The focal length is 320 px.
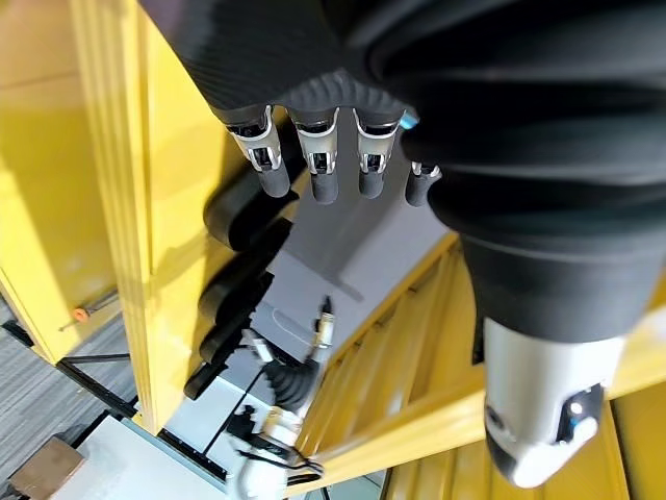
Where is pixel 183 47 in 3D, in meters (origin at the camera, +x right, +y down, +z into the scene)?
(-0.036, -0.051, 0.075)

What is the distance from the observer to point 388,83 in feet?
0.198

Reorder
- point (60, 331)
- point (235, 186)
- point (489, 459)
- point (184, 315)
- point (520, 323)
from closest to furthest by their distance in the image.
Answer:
point (520, 323) → point (235, 186) → point (184, 315) → point (489, 459) → point (60, 331)

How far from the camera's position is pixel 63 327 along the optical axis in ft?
2.749

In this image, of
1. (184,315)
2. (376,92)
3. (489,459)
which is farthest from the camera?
(489,459)

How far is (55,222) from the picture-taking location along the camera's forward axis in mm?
633

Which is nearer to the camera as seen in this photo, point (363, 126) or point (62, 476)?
point (363, 126)

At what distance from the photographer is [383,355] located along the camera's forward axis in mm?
643

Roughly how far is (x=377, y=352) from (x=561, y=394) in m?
0.645

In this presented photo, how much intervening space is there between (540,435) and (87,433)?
2.302 metres

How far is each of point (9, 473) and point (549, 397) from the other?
2.068 metres

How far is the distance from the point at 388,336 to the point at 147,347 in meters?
0.439

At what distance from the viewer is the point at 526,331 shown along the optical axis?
0.063 metres

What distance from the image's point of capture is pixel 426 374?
1.412 ft

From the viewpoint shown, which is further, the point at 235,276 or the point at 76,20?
the point at 235,276

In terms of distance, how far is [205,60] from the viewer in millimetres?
79

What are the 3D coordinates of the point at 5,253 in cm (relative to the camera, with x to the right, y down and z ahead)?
(-60.2, -2.6, 58.3)

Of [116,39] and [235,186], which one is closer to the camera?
[116,39]

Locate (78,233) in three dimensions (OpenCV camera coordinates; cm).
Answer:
(-55.8, -7.3, 69.8)

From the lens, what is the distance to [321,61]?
0.074m

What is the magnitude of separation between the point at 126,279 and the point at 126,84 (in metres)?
0.233

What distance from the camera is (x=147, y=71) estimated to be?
0.657 feet

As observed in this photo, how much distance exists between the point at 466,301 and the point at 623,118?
448mm
